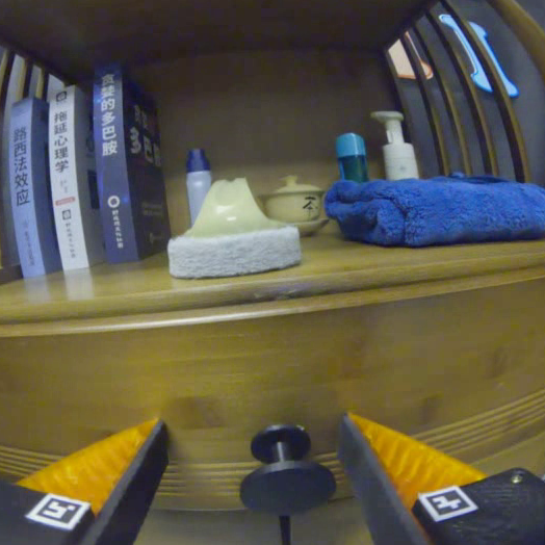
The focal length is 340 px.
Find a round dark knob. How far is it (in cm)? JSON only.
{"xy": [288, 487], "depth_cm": 11.1}
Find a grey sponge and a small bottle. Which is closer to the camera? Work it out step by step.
Grey sponge: at (247, 253), depth ≈ 16.4 cm
Small bottle: at (196, 166), depth ≈ 37.5 cm
Depths: 16.4 < 37.5
Answer: grey sponge
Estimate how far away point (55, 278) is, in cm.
26.5
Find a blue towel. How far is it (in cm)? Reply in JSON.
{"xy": [455, 208], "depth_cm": 19.0}
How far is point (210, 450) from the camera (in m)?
0.147
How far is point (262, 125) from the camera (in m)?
0.441
